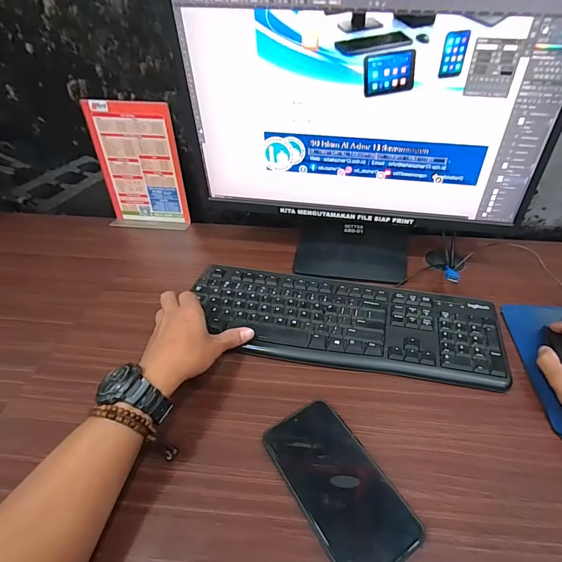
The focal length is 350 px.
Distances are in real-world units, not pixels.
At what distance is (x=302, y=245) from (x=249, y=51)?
291 millimetres

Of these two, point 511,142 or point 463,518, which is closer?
point 463,518

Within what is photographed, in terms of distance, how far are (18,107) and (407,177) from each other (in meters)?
0.67

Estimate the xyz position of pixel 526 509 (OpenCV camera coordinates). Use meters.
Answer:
(0.231, 0.215, 0.296)

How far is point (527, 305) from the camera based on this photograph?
0.50m

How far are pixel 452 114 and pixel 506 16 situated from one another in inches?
4.06

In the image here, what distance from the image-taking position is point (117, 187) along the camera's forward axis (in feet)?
2.37

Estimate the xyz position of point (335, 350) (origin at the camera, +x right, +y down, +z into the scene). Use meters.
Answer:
(0.071, 0.089, 0.434)

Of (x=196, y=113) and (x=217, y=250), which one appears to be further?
(x=217, y=250)

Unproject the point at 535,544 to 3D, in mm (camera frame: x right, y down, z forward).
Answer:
(224, 232, 274)

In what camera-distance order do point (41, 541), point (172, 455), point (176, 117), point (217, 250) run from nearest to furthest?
point (41, 541) < point (172, 455) < point (176, 117) < point (217, 250)

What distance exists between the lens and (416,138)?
18.30 inches

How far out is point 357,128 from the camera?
0.48m

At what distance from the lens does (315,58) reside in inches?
17.62

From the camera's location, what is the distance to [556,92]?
39.8cm

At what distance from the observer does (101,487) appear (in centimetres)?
29.5

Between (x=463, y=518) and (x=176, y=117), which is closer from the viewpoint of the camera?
(x=463, y=518)

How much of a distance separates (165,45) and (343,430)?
0.60 m

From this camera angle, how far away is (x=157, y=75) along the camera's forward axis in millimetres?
603

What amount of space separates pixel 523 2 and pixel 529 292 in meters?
0.37

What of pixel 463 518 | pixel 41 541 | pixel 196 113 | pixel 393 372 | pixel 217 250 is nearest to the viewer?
pixel 41 541

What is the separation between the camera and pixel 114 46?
1.941 feet

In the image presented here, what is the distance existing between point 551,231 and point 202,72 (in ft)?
2.17
